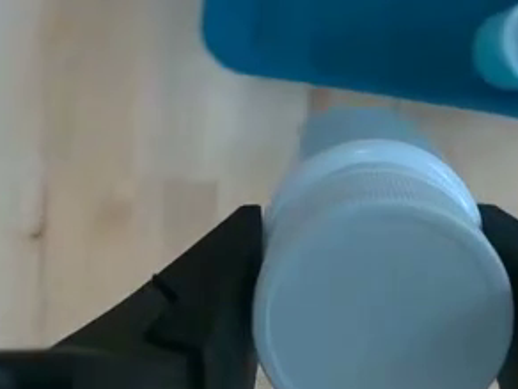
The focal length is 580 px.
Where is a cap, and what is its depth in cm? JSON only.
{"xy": [378, 302], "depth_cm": 8.0}
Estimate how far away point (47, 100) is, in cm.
28.8
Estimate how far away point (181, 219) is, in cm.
29.3
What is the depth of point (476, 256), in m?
0.08
